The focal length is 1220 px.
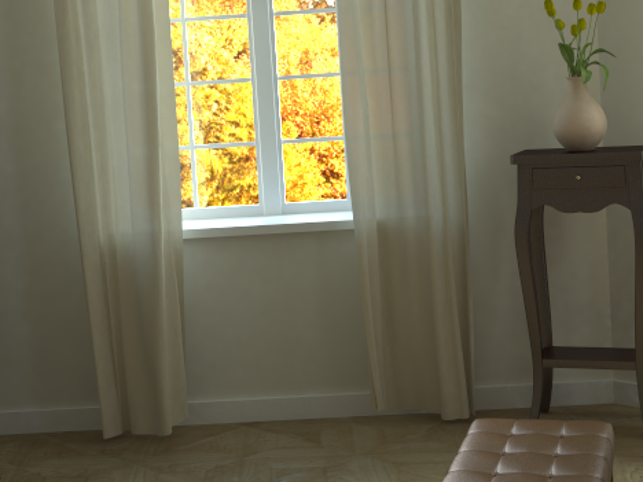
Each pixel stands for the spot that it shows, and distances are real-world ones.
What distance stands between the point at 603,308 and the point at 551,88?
3.18 ft

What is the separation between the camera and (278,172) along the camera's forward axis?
5.51 m

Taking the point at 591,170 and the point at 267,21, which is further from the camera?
the point at 267,21

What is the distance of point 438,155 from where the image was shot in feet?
16.4

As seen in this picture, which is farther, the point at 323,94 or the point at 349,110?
the point at 323,94

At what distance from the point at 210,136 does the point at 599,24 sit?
1779 mm

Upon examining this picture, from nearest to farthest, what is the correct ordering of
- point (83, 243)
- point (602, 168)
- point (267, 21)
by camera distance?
1. point (602, 168)
2. point (83, 243)
3. point (267, 21)

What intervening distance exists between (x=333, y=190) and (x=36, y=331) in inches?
57.4

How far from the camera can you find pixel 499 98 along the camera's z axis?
5164 millimetres

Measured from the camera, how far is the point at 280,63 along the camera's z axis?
5.47 meters

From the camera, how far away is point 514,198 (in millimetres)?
5225

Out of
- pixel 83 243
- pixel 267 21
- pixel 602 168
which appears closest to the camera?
pixel 602 168

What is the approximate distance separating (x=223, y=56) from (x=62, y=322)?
4.52 feet

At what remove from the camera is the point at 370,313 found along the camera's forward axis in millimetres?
5089

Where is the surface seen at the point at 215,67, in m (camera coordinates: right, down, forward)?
(-0.48, -0.78, 5.47)

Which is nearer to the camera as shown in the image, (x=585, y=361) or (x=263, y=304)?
(x=585, y=361)

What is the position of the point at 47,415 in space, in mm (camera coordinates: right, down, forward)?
(-1198, 759, 5358)

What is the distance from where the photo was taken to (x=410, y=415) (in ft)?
17.4

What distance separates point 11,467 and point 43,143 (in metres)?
1.36

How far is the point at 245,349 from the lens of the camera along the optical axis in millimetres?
5328

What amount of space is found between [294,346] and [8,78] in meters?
1.69

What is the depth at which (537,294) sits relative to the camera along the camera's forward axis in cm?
513

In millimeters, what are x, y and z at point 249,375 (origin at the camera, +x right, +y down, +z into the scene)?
(-314, 582, 5342)
